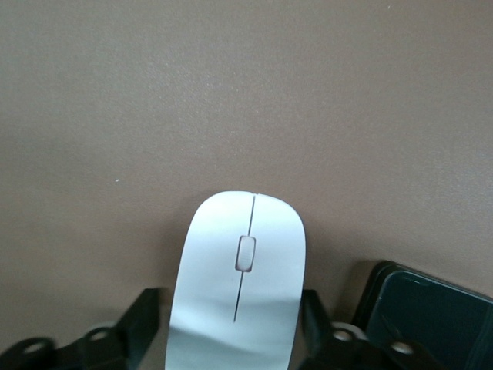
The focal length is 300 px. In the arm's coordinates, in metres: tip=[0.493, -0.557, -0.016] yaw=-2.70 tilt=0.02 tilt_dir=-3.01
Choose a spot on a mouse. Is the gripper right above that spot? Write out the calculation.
Mouse: pixel (241, 285)
Going straight down, the gripper lands at: (230, 301)
Offset right in the image ~ 0.006 m
Offset up in the image ~ 0.020 m
Image right, in the arm's axes = (cos(yaw), sin(yaw)) = (cos(-2.70), sin(-2.70)) = (-0.904, -0.427)
Image up, in the arm's axes = (-sin(yaw), cos(yaw)) = (0.427, -0.904)
Move = offset right * image right + offset up * image up = 0.006 * (-0.904, -0.427) + 0.020 * (0.427, -0.904) = (0.003, -0.021) m
Goal = tip + move = (0.493, -0.557) + (0.003, -0.021) = (0.496, -0.578) m
Distance to move = sqrt(0.003**2 + (-0.021)**2) = 0.021 m
Lined up (within 0.02 m)? 0.021 >= 0.02, so no
